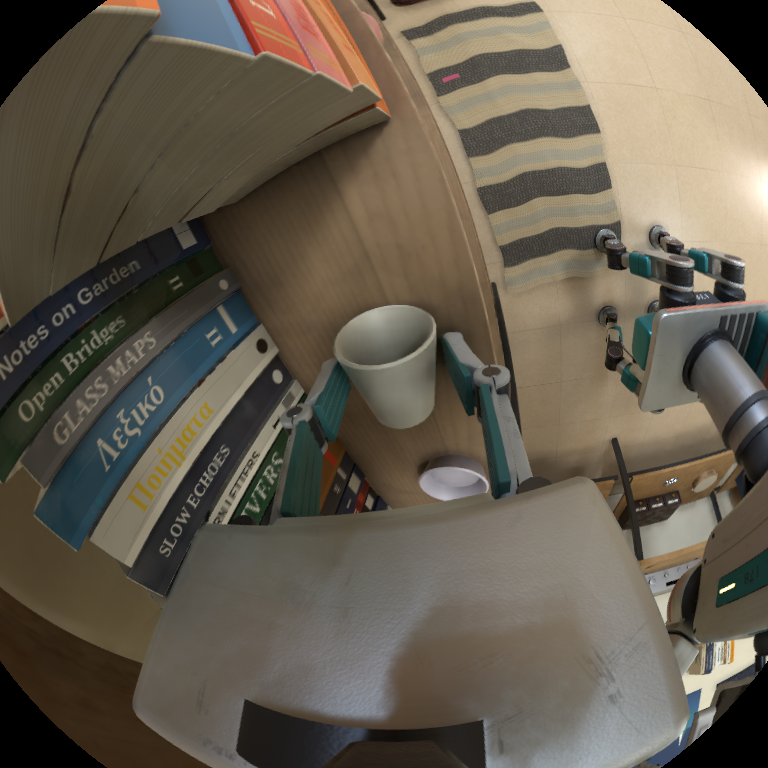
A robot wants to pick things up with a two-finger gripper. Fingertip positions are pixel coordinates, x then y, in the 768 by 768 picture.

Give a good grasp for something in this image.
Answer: [[337, 372], [460, 366]]

